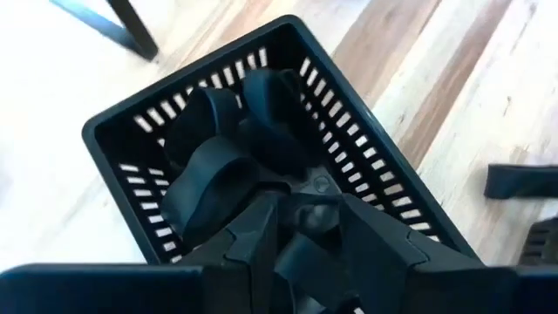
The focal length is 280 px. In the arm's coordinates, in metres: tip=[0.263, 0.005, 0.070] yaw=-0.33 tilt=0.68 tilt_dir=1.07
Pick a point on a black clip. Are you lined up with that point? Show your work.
Black clip: pixel (306, 255)
Where the gripper would land if lowered vertically: (294, 217)
Gap right in the image ≈ 0.002 m
Gap up in the image ≈ -0.018 m
Image right, in the arm's axes = (cos(yaw), sin(yaw)) = (cos(-0.33), sin(-0.33)) = (0.946, -0.324)
Image up, in the arm's axes = (-sin(yaw), cos(yaw)) = (0.324, 0.946)
Move = gap right * image right + gap up * image up = 0.002 * (0.946, -0.324) + (-0.018) * (0.324, 0.946) = (-0.004, -0.018) m
Goal = tip + move = (0.263, 0.005) + (-0.004, -0.018) = (0.259, -0.013) m
Distance to move = sqrt((-0.004)^2 + (-0.018)^2) = 0.018 m
Lined up (within 0.02 m)? 0.018 < 0.02, so yes
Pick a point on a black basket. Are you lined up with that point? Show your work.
Black basket: pixel (131, 139)
Where the gripper would land if lowered vertically: (294, 217)
Gap right in the image ≈ -0.080 m
Gap up in the image ≈ 0.035 m
Image right, in the arm's axes = (cos(yaw), sin(yaw)) = (cos(-0.33), sin(-0.33)) = (0.946, -0.324)
Image up, in the arm's axes = (-sin(yaw), cos(yaw)) = (0.324, 0.946)
Move = gap right * image right + gap up * image up = -0.080 * (0.946, -0.324) + 0.035 * (0.324, 0.946) = (-0.064, 0.059) m
Goal = tip + move = (0.263, 0.005) + (-0.064, 0.059) = (0.199, 0.064) m
Distance to move = sqrt((-0.064)^2 + 0.059^2) = 0.087 m
Lined up (within 0.02 m)? 0.087 >= 0.02, so no
